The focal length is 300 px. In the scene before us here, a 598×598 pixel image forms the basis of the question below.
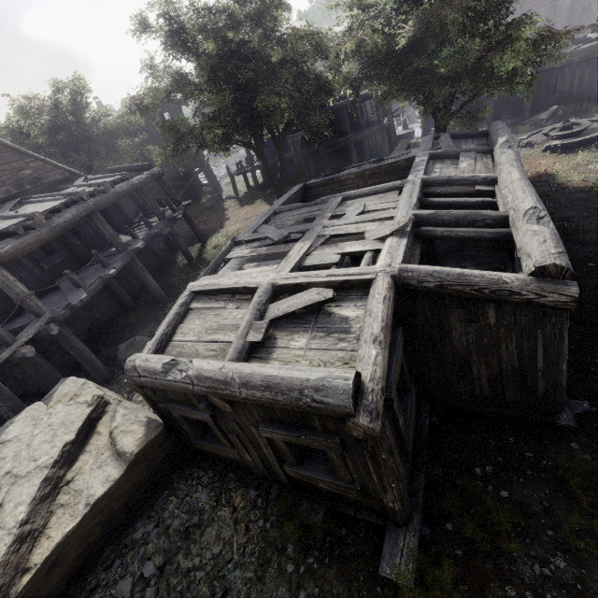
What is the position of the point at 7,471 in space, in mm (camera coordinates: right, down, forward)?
(-5436, 3209, 5566)

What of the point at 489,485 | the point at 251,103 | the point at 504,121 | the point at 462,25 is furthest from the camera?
the point at 504,121

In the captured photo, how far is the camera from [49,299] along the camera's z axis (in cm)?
1057

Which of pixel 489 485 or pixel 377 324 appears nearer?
pixel 377 324

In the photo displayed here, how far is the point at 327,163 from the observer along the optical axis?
26516mm

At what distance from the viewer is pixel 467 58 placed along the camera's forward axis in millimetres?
9320

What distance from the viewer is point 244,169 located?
27062 mm

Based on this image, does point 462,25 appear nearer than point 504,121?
Yes

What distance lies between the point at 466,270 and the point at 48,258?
47.1 ft

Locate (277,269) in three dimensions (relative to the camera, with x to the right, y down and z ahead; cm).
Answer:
(-46, -61, 621)

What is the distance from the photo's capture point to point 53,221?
33.5 ft

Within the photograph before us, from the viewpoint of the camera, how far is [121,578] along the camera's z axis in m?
5.29

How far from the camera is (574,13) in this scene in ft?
121

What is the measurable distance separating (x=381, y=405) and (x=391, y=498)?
1.74m

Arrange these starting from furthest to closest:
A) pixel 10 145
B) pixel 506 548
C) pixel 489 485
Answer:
1. pixel 10 145
2. pixel 489 485
3. pixel 506 548

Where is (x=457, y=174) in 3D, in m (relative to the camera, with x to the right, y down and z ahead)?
(4.32, -3.40, 8.15)

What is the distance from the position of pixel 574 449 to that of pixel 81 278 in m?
14.6

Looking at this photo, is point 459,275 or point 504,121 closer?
point 459,275

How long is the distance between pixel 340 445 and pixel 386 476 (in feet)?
2.59

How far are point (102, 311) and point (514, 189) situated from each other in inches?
601

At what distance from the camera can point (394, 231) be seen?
18.8 feet

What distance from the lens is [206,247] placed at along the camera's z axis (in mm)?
18562

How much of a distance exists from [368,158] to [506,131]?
17.9 m
